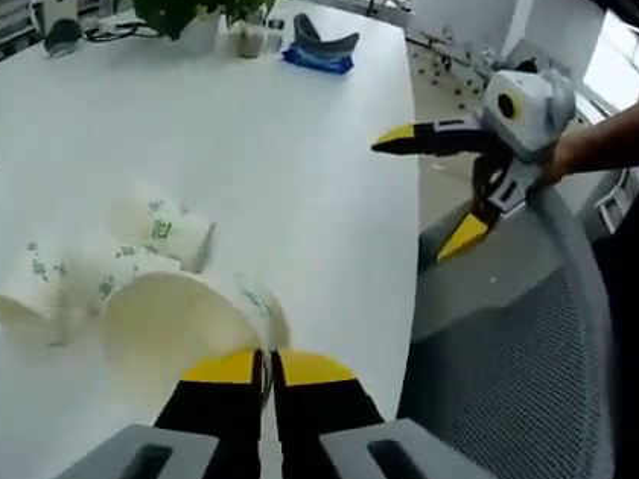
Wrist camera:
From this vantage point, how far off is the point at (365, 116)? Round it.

59 cm

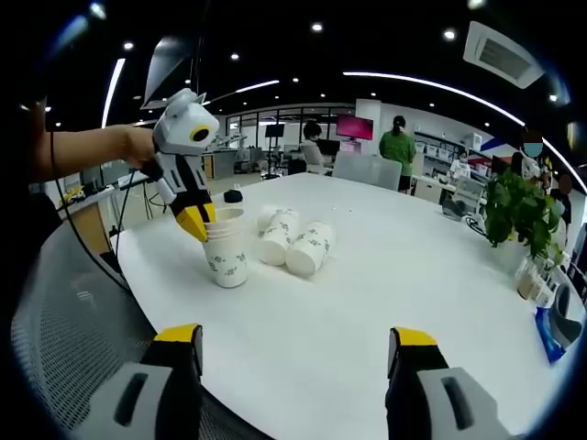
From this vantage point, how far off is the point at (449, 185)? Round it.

220 cm

